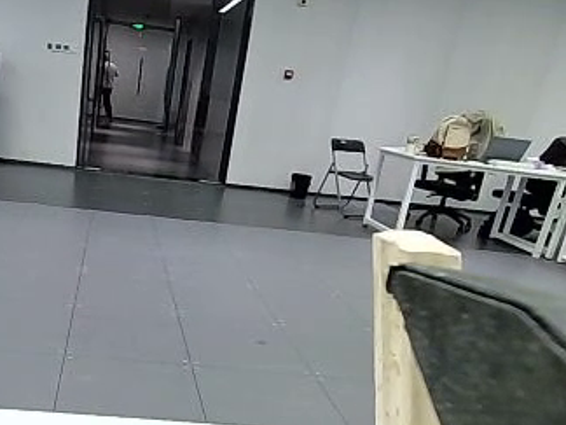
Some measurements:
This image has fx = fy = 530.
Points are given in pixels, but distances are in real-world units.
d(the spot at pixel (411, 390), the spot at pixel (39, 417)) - 34.4 cm.
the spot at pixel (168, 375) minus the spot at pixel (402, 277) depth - 182.4 cm.
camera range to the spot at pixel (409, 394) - 19.5 cm.
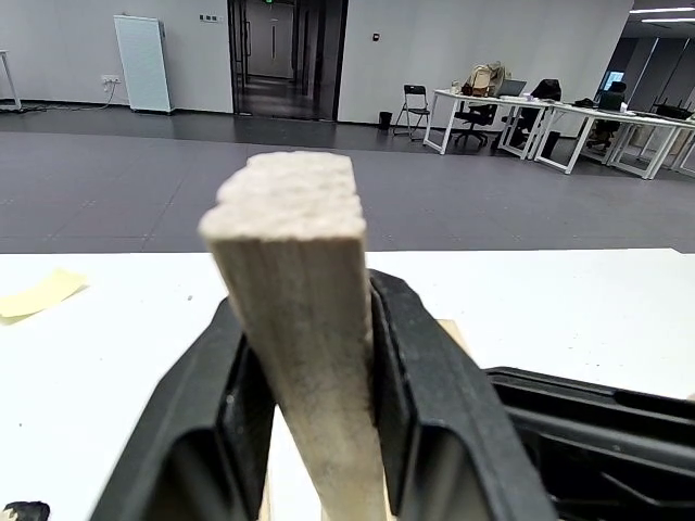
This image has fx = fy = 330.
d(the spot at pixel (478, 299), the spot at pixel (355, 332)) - 36.4 cm.
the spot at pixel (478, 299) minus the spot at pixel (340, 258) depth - 33.4 cm.
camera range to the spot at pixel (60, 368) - 25.4 cm.
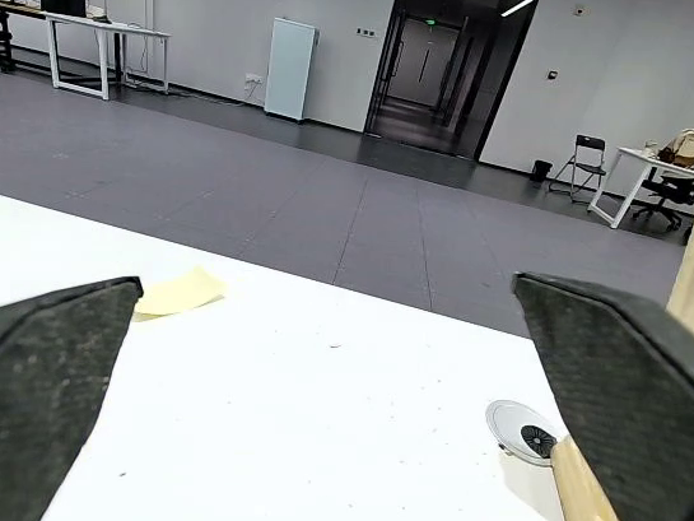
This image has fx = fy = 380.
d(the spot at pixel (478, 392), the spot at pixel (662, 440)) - 30.6 cm.
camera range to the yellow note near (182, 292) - 37.8 cm.
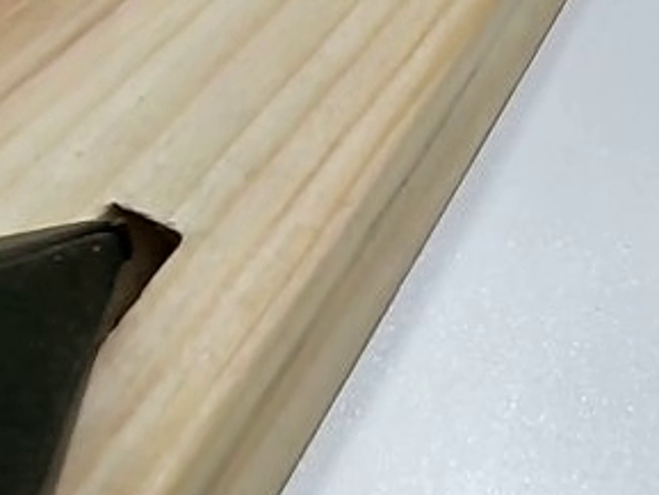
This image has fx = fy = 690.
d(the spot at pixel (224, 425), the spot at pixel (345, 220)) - 2.9 cm.
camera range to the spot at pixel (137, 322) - 9.5 cm.
